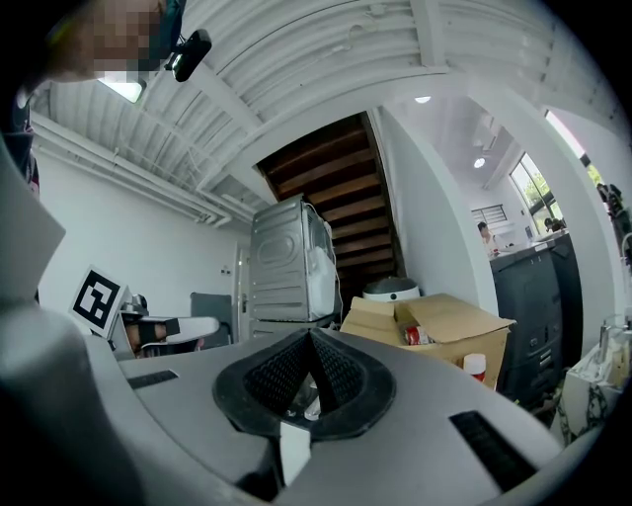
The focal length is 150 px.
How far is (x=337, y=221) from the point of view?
1893 millimetres

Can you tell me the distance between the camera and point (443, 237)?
69.2 cm

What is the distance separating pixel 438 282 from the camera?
0.85 metres

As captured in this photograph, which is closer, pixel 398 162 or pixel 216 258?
pixel 398 162

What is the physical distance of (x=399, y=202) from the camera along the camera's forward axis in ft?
5.19

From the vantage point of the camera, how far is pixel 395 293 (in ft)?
3.69

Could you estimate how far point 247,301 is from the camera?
2.41 meters

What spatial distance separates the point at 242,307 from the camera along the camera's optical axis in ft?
7.55

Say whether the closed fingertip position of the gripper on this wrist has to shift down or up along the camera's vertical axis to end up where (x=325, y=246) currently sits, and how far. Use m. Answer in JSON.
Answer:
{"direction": "up", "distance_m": 0.096}

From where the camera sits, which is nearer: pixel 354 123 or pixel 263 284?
pixel 263 284

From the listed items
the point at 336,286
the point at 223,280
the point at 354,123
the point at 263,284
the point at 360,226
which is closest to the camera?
the point at 263,284

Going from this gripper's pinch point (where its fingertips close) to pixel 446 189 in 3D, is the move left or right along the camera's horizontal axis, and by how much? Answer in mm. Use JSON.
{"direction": "right", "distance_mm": 649}

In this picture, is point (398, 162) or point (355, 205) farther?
point (355, 205)

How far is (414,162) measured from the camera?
0.81m

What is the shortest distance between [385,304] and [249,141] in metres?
1.71

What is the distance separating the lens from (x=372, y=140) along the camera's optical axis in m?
1.22

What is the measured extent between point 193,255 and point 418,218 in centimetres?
269.5

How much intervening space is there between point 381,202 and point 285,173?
3.816 ft

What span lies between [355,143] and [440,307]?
155.9 centimetres

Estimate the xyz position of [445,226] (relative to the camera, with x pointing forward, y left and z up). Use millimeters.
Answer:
(643, -687, 134)

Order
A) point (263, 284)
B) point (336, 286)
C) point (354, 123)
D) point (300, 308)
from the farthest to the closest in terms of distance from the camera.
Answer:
1. point (354, 123)
2. point (336, 286)
3. point (263, 284)
4. point (300, 308)

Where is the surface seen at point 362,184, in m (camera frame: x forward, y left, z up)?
(1.527, -0.511, 0.748)

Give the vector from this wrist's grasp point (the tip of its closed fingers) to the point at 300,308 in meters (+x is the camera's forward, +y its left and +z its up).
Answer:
(0.696, 0.082, -0.265)

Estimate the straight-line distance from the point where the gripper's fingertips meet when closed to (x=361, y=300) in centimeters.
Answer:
87.8

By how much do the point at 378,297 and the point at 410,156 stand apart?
1.11m

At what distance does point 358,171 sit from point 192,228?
7.802ft

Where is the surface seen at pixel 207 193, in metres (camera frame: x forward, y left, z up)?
(1.505, 1.314, 0.712)
